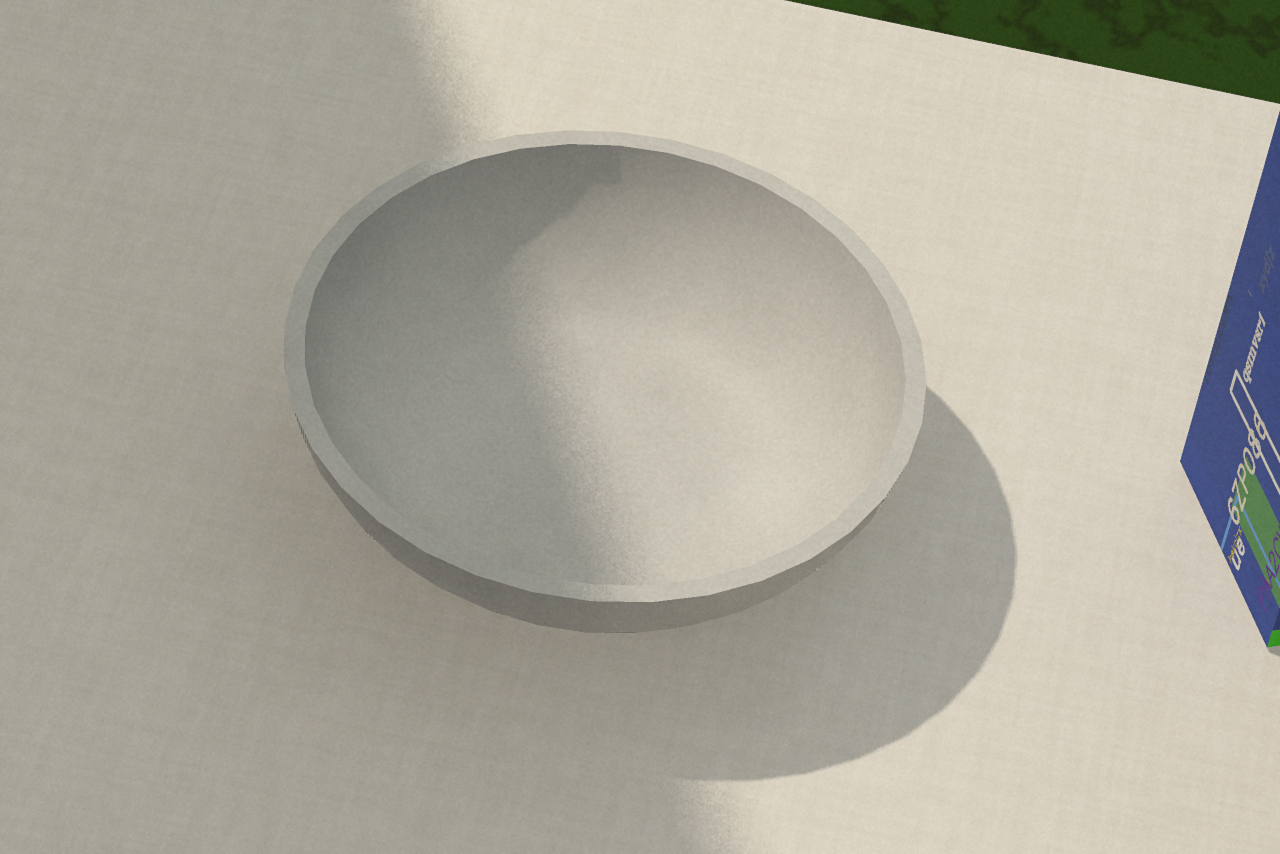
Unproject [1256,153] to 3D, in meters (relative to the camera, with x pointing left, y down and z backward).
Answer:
(-0.101, -0.045, -0.645)

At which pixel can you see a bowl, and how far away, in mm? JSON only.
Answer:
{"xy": [603, 378], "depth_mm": 592}

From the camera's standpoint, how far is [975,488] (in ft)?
1.934

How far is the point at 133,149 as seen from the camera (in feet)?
2.042

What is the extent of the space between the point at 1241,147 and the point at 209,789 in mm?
213

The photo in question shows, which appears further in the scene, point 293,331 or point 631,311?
point 631,311

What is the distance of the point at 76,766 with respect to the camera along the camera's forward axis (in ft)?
1.773

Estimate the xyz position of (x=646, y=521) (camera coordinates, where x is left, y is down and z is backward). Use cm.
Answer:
(-0.1, 1.4, -57.4)

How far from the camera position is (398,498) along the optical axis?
568 mm

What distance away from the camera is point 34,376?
0.588m

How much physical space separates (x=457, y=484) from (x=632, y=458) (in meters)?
0.027

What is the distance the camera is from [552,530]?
1.874 feet

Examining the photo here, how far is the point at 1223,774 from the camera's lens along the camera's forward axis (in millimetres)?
557

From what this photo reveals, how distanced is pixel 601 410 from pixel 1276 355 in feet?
0.334

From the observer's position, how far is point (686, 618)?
1.772 ft

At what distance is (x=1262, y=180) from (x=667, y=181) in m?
0.094
